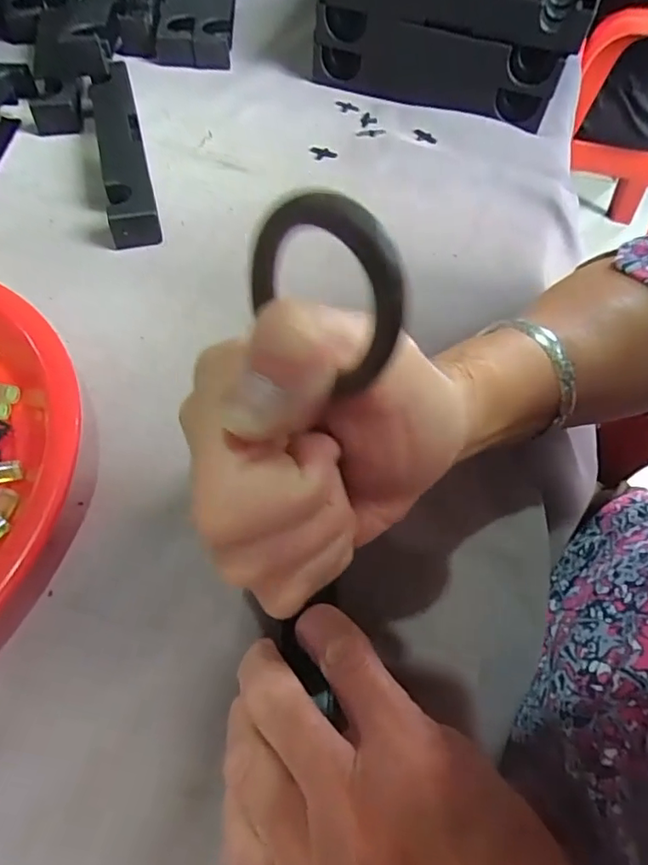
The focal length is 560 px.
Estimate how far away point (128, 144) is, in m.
0.385
